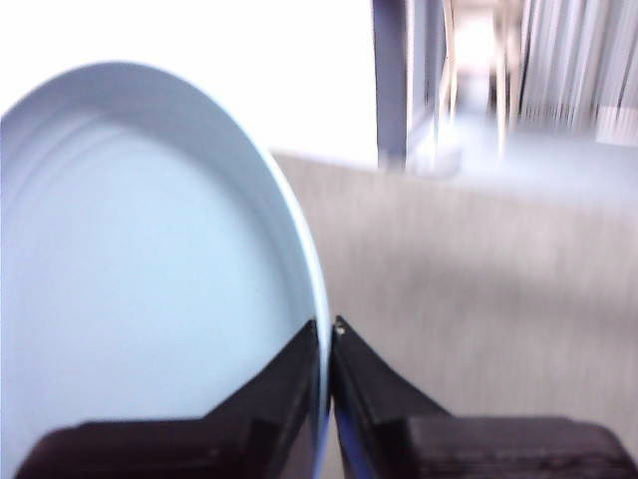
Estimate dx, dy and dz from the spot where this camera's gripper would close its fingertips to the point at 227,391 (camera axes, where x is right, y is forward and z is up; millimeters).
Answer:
(-37, 37, -30)

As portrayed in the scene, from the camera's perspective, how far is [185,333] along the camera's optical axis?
0.580 feet

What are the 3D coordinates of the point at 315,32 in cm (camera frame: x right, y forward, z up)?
(-3.0, 121.7, 55.6)

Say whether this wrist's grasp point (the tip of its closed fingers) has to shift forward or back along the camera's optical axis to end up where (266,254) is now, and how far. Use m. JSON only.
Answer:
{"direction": "forward", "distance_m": 0.039}

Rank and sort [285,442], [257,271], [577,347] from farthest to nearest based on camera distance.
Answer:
[577,347] → [257,271] → [285,442]

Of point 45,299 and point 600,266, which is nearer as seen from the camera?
point 45,299

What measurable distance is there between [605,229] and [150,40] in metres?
0.767

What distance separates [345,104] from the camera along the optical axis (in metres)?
1.441

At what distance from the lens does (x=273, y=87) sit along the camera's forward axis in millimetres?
1108

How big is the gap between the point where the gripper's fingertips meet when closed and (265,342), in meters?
0.044

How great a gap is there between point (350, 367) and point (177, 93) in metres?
0.128

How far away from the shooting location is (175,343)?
0.178 meters

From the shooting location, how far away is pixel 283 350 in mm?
107

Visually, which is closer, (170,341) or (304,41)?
(170,341)

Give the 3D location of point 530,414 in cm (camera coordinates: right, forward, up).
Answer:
(19.8, 44.1, -16.9)

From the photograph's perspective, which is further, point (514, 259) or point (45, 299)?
point (514, 259)

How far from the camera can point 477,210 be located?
683 millimetres

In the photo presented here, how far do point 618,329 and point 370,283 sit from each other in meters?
0.290

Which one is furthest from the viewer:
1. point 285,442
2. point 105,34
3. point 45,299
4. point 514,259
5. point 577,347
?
point 105,34

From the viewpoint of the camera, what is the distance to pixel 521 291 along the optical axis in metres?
0.575

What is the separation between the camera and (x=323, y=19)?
123.9cm

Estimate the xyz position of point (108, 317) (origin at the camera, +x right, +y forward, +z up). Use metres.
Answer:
(-0.089, 0.185, -0.032)

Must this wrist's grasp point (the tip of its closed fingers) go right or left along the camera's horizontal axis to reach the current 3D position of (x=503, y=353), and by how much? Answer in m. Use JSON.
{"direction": "right", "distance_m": 0.196}

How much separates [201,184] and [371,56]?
4.909 feet

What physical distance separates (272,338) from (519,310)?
1.503 feet

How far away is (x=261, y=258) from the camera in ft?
0.564

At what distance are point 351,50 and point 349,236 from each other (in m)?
0.904
